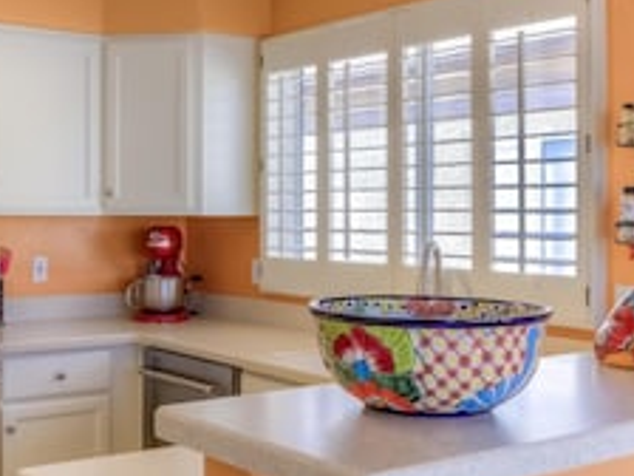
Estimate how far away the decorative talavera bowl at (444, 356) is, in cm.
116.3
